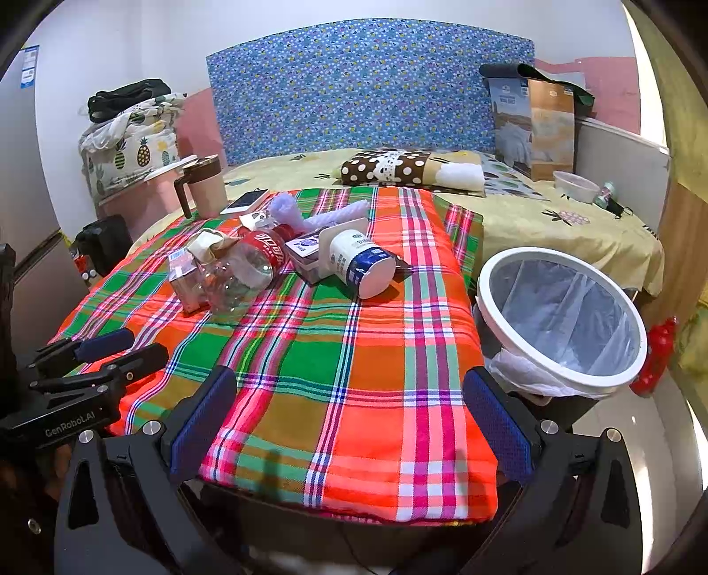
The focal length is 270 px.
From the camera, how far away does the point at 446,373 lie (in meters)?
0.191

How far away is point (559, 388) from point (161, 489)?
25.6 centimetres

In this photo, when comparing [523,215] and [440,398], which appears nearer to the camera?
[440,398]

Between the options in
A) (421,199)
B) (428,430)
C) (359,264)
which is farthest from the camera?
(421,199)

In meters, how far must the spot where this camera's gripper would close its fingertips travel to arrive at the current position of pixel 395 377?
0.078

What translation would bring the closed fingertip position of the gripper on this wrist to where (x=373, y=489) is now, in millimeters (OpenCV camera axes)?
(14, 72, -7)

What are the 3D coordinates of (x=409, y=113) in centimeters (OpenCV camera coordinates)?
(34.3, -98.3, 122.2)

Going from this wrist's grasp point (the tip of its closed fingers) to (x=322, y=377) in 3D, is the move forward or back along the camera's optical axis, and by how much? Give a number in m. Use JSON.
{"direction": "forward", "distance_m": 0.068}

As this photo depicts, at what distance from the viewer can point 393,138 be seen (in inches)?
52.25

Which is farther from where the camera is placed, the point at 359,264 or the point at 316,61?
the point at 316,61

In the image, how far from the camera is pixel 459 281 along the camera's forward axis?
0.287m

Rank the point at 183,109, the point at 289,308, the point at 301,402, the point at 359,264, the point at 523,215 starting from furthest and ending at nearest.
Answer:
the point at 183,109
the point at 523,215
the point at 289,308
the point at 359,264
the point at 301,402

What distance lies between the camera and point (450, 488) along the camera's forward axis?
0.119 meters

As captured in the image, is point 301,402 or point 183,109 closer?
point 301,402

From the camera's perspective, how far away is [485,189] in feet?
2.607

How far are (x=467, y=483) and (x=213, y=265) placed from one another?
0.280 metres

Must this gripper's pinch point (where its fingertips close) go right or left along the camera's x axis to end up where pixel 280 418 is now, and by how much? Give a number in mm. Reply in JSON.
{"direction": "left", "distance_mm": 45}

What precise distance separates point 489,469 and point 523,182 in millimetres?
1190

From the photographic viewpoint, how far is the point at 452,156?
2.620 ft

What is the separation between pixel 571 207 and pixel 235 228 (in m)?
1.036

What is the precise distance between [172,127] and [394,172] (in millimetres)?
1144

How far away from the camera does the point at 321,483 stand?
4.87 inches

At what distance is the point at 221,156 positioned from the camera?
1450 mm

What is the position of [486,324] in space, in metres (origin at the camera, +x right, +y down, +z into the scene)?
(0.144, 0.031, 0.254)

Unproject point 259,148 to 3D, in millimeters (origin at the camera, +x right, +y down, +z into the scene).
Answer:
(-526, -878, 1425)

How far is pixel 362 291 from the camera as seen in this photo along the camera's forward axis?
0.839 feet

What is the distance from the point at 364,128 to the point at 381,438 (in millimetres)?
1537
